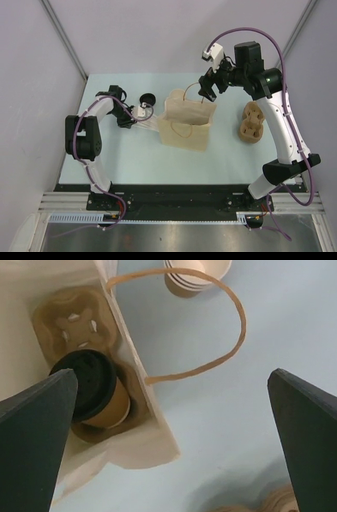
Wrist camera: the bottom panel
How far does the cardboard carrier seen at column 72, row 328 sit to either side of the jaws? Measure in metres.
Looks like 0.153 metres left.

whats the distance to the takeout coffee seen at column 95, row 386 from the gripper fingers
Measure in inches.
I estimate 10.0 inches.

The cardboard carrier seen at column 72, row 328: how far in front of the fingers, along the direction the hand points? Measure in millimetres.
That'd be 249 millimetres.

